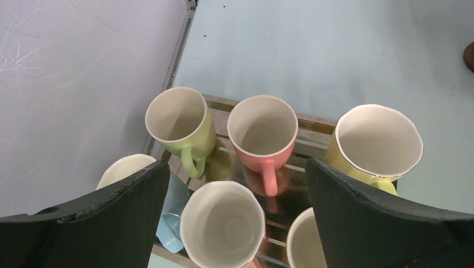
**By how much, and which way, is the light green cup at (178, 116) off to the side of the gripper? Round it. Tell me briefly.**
Best guess: 0.09 m to the left.

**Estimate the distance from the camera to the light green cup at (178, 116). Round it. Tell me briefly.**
Its depth is about 0.36 m.

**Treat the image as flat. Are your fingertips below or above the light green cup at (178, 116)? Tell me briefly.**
The fingertips appear below the light green cup at (178, 116) in the image.

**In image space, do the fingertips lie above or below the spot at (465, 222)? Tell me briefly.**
The fingertips appear above the spot at (465, 222) in the 2D image.

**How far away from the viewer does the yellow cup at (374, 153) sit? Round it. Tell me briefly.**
The depth is 0.30 m.

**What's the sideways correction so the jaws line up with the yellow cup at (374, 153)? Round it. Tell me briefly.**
Just about 0.17 m to the right.

